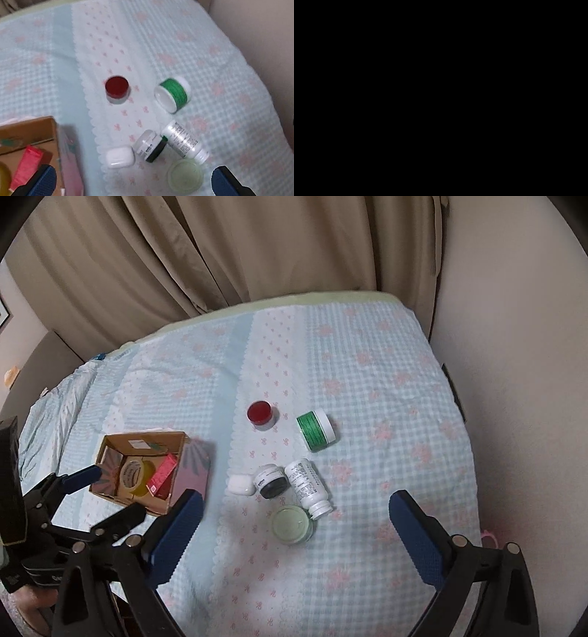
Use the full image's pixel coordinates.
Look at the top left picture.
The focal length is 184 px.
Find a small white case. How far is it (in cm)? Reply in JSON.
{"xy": [120, 156], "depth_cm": 33.9}
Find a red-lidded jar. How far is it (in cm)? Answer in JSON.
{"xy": [117, 86], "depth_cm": 37.8}
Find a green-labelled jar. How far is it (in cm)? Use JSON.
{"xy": [172, 92], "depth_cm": 34.7}
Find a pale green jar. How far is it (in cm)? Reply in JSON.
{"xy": [185, 177], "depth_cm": 29.9}
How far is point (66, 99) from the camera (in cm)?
39.5
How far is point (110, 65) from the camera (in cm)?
44.2
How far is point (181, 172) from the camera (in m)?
0.304
